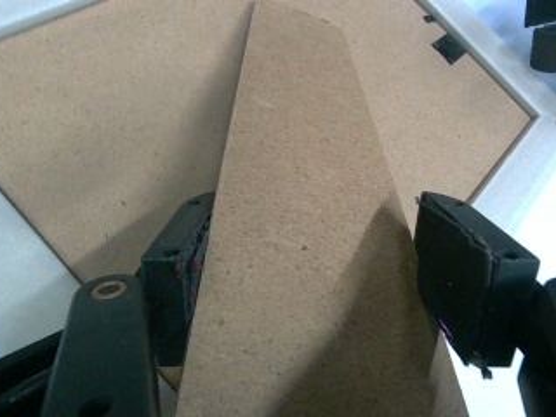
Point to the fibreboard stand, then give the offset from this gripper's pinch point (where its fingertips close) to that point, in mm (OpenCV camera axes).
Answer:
[301,216], offset (-6, -6, -19)

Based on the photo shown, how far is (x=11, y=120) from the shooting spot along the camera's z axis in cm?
13.6

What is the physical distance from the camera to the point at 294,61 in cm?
16.2

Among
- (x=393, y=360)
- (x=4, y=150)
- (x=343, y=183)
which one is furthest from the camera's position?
(x=4, y=150)

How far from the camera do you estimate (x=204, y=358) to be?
68mm

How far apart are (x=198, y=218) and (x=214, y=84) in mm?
97

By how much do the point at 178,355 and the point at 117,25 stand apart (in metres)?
0.147

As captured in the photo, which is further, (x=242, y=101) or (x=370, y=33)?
(x=370, y=33)

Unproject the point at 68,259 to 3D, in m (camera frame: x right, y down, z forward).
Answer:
(-0.069, 0.017, 0.125)

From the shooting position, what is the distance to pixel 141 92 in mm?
154

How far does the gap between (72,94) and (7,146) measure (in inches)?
1.18

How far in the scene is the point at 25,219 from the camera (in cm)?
12.6

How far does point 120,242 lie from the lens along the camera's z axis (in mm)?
124

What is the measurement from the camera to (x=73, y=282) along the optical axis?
12.0cm

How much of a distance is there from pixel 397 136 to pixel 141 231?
0.408ft

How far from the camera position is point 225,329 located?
7.2 centimetres

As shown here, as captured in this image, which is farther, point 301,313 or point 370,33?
point 370,33

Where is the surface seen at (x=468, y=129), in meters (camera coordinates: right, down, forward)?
(0.101, -0.042, 0.197)
